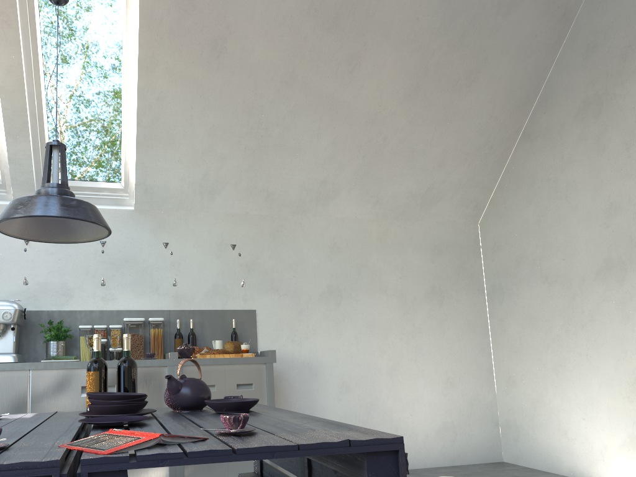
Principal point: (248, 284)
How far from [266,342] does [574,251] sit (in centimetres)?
266

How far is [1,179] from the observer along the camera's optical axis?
449 cm

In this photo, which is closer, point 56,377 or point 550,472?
point 56,377

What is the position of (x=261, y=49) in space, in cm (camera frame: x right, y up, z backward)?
(10, 177, -410)

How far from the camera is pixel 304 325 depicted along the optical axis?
4951 millimetres

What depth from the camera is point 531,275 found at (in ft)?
16.0

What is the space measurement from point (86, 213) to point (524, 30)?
162 inches

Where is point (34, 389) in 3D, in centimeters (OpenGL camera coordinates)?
(-153, -74, -382)

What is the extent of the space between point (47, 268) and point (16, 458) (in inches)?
138

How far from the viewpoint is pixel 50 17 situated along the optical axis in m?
3.85

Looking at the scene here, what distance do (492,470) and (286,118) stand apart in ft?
11.6

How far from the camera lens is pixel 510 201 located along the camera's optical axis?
5131 mm

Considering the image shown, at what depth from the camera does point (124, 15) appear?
3.92 metres

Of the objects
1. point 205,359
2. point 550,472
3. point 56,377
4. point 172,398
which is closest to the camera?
point 172,398

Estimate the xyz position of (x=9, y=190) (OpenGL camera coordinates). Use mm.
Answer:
(-1991, 778, -4502)

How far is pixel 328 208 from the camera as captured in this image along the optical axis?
511cm

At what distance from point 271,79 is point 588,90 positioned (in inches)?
98.5

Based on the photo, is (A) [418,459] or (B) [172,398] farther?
(A) [418,459]

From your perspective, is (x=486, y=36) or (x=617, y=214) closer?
(x=617, y=214)

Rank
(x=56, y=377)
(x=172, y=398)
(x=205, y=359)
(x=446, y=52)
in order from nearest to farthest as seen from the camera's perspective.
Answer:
(x=172, y=398)
(x=56, y=377)
(x=205, y=359)
(x=446, y=52)

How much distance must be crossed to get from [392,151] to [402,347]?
1.82 m

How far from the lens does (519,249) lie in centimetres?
502

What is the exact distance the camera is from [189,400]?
2314mm
